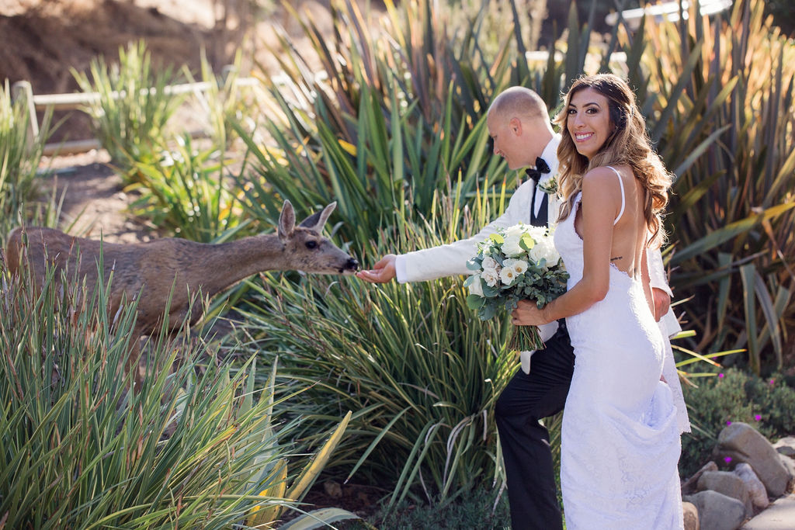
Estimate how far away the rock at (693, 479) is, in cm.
485.5
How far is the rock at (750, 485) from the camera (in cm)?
473.0
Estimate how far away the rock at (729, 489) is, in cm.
462.1
